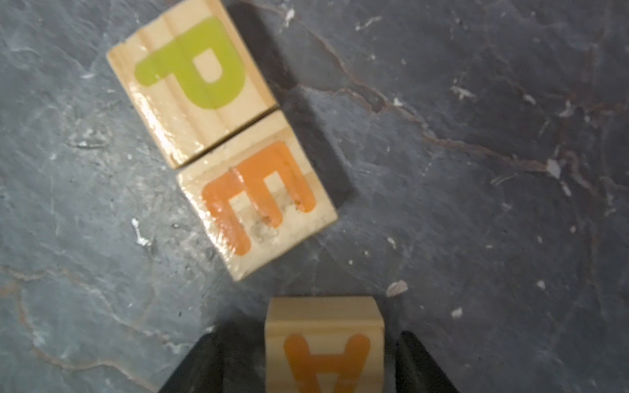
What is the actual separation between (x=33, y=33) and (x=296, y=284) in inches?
3.85

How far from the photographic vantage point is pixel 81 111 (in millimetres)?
92

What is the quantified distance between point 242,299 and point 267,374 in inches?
0.80

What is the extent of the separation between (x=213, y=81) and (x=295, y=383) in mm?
73

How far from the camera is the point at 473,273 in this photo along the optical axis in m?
0.102

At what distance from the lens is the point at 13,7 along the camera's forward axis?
8.7 centimetres

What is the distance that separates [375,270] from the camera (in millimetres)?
101

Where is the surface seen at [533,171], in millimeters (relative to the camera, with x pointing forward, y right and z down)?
(98, 63, -7)

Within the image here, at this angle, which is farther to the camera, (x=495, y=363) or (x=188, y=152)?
(x=495, y=363)

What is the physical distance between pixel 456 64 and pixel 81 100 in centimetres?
10.5

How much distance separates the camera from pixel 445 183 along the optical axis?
9.7cm

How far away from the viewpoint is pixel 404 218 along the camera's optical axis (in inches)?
3.89

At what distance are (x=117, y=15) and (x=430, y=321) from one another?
12.0 cm

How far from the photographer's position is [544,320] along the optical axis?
0.343ft

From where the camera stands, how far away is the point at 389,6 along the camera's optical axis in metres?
0.090

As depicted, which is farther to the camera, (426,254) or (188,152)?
(426,254)

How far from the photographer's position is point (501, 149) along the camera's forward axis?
0.096 meters

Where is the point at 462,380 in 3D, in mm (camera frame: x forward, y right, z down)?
(107, 44, 51)

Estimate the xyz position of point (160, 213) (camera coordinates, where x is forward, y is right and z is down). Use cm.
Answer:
(9.7, -4.4, 0.4)

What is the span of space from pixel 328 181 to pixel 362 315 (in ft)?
0.113
